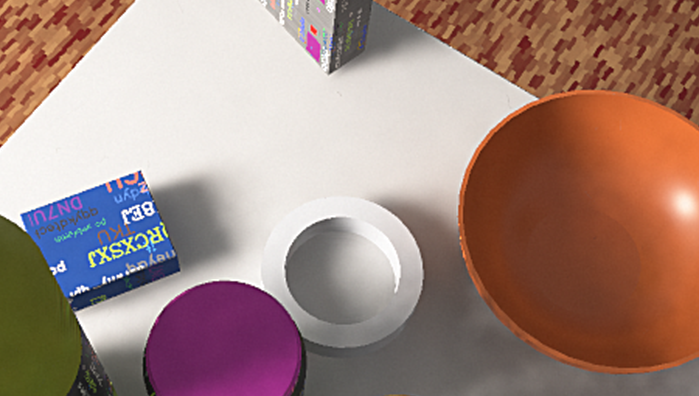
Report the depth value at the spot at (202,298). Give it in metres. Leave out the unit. 0.556
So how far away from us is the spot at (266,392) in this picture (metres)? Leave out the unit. 0.537
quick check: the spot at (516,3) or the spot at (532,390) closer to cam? spot at (532,390)
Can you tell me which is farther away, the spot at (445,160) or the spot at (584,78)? spot at (584,78)
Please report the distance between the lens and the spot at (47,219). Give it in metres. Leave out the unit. 0.672
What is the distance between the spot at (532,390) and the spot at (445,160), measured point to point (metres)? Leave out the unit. 0.175
